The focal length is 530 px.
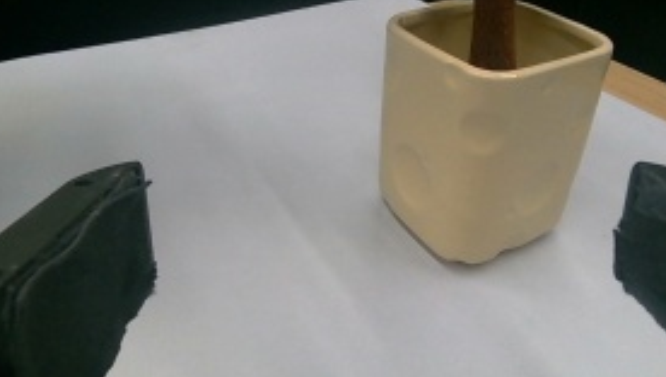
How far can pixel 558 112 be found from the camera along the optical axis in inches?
8.67

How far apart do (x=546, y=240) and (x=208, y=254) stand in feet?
0.594

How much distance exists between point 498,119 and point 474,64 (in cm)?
4.4

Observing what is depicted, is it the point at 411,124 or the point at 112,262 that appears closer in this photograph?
the point at 112,262

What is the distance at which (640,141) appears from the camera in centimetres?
35.9

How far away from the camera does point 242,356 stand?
0.233 meters

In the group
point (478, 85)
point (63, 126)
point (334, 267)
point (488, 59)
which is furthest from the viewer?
point (63, 126)

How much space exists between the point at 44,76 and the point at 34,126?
8.6 centimetres

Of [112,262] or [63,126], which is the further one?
[63,126]

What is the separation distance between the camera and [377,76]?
1.443 ft

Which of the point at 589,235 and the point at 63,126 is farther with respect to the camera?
the point at 63,126

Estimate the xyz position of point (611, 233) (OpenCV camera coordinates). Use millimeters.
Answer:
(153, 24, 288)

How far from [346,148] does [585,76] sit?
17.1cm

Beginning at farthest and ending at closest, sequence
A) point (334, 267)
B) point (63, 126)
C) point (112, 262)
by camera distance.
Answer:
point (63, 126)
point (334, 267)
point (112, 262)

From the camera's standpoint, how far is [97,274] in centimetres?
7.4

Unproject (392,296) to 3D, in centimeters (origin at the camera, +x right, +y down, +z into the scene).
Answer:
(2.9, 5.1, 25.7)

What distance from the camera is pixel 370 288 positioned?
261 millimetres

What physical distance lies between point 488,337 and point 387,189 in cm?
9.2

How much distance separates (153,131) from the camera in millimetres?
375

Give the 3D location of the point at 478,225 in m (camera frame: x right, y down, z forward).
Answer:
(0.068, 0.017, 0.246)

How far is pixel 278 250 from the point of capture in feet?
0.926

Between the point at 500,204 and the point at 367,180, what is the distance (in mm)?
106

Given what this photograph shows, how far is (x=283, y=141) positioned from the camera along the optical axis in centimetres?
36.4
